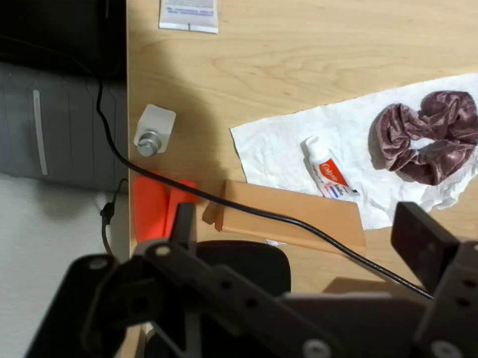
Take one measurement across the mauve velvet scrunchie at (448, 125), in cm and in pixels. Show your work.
Real size ~ 8.3 cm
Edges: (417, 111), (439, 184)
Apparent size = sqrt((439 - 417)**2 + (184 - 111)**2) = 76 px
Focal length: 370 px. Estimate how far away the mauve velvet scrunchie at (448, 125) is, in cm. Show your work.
Depth = focal length * real size / apparent size = 370 * 8.3 / 76 = 40.4 cm
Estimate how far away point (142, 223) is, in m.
0.432
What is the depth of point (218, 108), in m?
0.377
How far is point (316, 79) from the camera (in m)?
0.362
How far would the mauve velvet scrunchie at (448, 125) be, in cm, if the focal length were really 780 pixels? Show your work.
Depth = focal length * real size / apparent size = 780 * 8.3 / 76 = 85.2 cm
